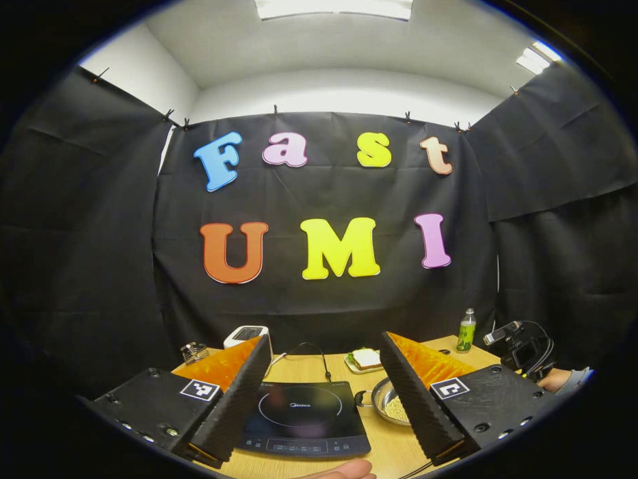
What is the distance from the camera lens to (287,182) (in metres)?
0.983

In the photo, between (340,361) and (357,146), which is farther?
(357,146)

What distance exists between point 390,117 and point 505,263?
3.794ft

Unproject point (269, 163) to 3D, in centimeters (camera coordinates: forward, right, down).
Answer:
(98.6, -24.5, -41.6)

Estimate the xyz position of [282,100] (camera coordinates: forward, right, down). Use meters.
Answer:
(1.452, -0.315, -1.297)

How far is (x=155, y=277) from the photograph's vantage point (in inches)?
30.57

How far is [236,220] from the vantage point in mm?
921

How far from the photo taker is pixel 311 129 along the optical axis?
3.444 ft

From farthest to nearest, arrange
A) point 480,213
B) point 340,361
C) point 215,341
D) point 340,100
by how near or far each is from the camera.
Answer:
point 340,100 > point 480,213 > point 215,341 > point 340,361

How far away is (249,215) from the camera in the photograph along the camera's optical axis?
0.932 meters

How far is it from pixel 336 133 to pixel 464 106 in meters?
1.261

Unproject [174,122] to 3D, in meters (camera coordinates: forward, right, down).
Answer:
(0.944, -0.902, -0.815)

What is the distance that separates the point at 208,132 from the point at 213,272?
86.8cm

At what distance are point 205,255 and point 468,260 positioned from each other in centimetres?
124.7

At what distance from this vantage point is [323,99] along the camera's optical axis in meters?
1.418

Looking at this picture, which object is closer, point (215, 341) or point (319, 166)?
point (215, 341)

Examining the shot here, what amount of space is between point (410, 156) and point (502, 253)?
0.782 m

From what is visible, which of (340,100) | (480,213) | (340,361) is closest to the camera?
(340,361)

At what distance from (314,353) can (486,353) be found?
69.1 cm

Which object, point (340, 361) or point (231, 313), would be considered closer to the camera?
point (340, 361)

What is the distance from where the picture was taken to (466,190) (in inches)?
39.05

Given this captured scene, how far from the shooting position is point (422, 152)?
105.5cm

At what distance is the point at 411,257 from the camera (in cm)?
93.8
